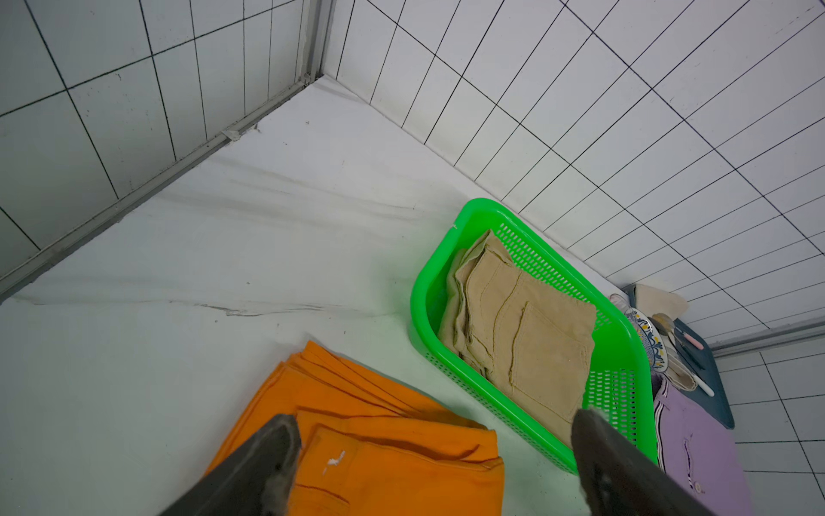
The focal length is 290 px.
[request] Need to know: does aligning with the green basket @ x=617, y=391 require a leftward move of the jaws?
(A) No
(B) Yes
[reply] (A)
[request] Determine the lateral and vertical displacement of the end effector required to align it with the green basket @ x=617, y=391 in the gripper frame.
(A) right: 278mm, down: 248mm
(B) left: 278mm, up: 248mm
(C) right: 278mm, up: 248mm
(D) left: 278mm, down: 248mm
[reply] (A)
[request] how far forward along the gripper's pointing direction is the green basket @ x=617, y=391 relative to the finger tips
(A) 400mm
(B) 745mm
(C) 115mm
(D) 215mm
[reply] (D)
